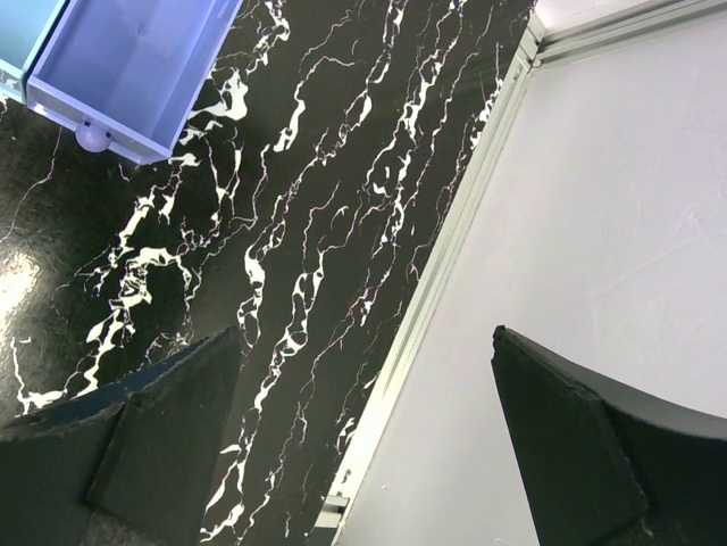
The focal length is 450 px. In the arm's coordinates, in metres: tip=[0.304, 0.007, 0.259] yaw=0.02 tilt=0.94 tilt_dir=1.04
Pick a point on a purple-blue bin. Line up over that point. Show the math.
Purple-blue bin: pixel (122, 68)
Where the gripper would land: (183, 275)
Error right in the image ≈ -0.036 m
Error up in the image ≈ 0.148 m
Image right, in the arm's axes = (cos(yaw), sin(yaw)) = (cos(0.02), sin(0.02)) = (1.000, 0.020)
Image up, in the arm's axes = (-sin(yaw), cos(yaw)) = (-0.020, 1.000)
Move = error right × image right + error up × image up = -0.036 × (1.000, 0.020) + 0.148 × (-0.020, 1.000) = (-0.039, 0.147) m
Goal = tip + move = (0.304, 0.007) + (-0.039, 0.147) = (0.265, 0.154) m
Distance to move = √((-0.039)² + 0.147²) = 0.152 m
Lined up already (within 0.02 m)? 0.152 ≥ 0.02, so no
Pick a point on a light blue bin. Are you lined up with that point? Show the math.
Light blue bin: pixel (26, 19)
Where the gripper would land: (183, 275)
Error right in the image ≈ -0.087 m
Error up in the image ≈ 0.167 m
Image right, in the arm's axes = (cos(yaw), sin(yaw)) = (cos(0.02), sin(0.02)) = (1.000, 0.020)
Image up, in the arm's axes = (-sin(yaw), cos(yaw)) = (-0.020, 1.000)
Move = error right × image right + error up × image up = -0.087 × (1.000, 0.020) + 0.167 × (-0.020, 1.000) = (-0.090, 0.165) m
Goal = tip + move = (0.304, 0.007) + (-0.090, 0.165) = (0.214, 0.172) m
Distance to move = √((-0.090)² + 0.165²) = 0.188 m
Lined up (within 0.02 m)? 0.188 ≥ 0.02, so no
